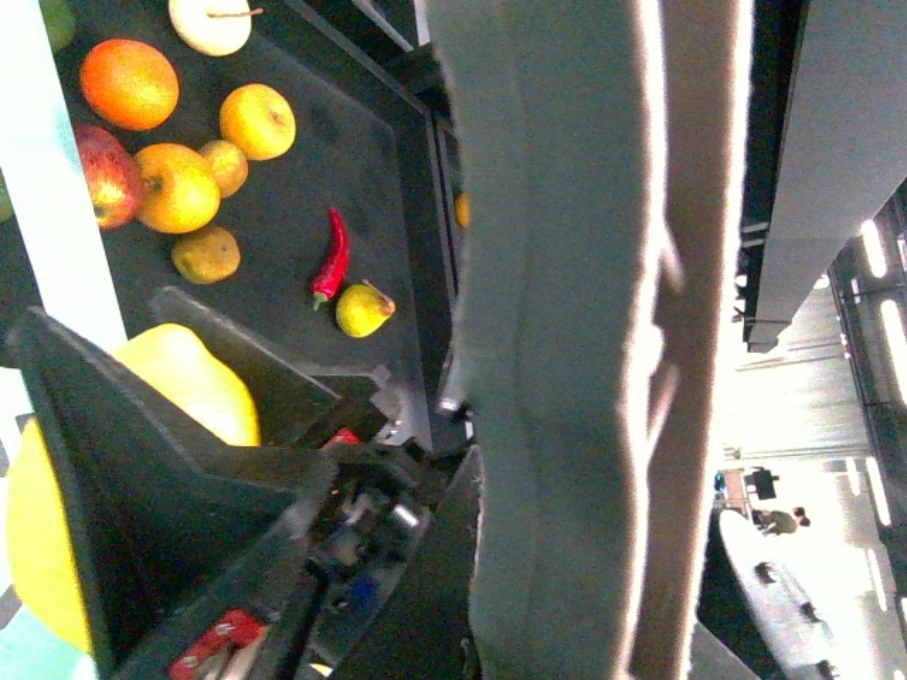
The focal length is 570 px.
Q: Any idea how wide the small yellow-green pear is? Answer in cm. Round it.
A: Approx. 7 cm.
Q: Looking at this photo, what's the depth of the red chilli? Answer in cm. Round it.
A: Approx. 74 cm.
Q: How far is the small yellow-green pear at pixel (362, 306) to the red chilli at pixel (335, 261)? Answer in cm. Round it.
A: Approx. 7 cm.
